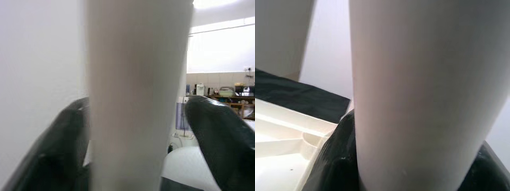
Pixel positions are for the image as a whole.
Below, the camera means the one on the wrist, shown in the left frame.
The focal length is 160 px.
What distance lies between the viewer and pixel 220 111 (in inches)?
2.67

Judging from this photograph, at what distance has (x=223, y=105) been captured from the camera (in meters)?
0.070

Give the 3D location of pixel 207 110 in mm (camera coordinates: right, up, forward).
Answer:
(36, -7, 74)

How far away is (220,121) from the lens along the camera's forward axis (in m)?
0.067

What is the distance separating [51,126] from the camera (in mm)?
64

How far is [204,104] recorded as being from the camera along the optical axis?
7.6cm

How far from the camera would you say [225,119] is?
6.5 centimetres

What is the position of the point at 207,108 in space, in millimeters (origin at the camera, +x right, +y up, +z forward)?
(36, -6, 74)

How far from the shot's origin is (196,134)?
82mm

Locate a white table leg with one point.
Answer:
[135,71]

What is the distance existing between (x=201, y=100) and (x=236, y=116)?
0.059 ft

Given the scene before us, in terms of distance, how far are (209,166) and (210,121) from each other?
20 millimetres

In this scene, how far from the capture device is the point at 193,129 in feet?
0.279
